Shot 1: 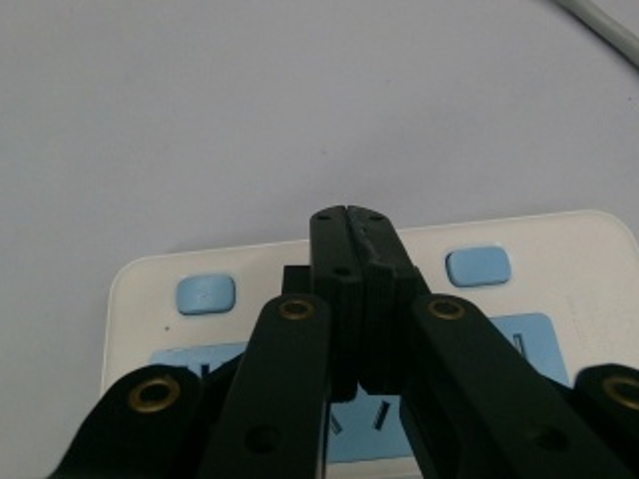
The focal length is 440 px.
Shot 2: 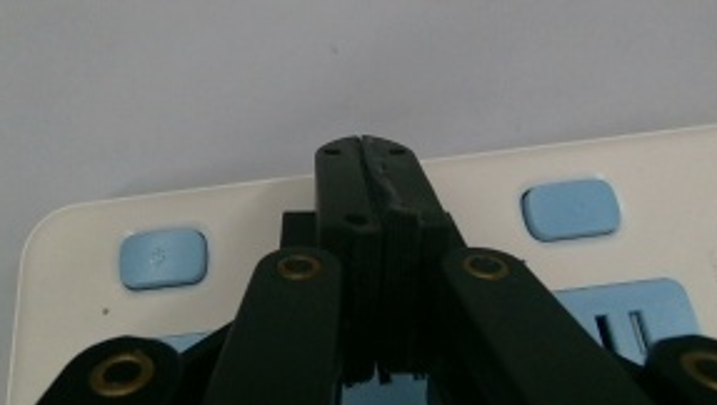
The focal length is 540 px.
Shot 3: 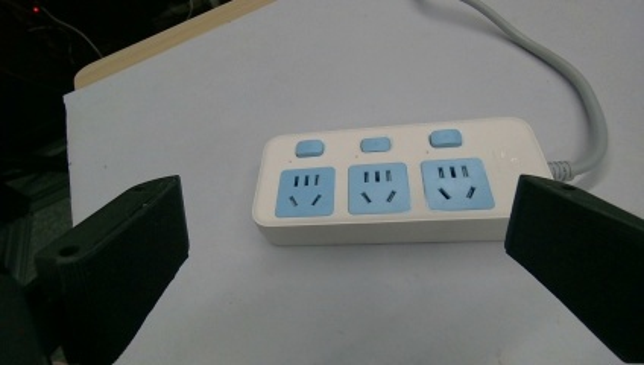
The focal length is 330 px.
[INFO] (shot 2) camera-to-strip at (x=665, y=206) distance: 115 mm
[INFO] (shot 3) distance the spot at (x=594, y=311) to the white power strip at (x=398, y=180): 123 mm
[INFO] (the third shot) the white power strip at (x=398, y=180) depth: 189 mm
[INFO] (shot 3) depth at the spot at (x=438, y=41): 303 mm
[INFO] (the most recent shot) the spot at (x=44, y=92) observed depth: 1192 mm
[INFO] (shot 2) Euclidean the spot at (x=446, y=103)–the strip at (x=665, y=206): 63 mm
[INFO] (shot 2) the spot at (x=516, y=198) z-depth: 116 mm
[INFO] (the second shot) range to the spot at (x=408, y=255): 81 mm
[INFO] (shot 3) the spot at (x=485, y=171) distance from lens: 184 mm
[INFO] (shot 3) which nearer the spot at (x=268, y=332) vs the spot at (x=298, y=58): the spot at (x=268, y=332)
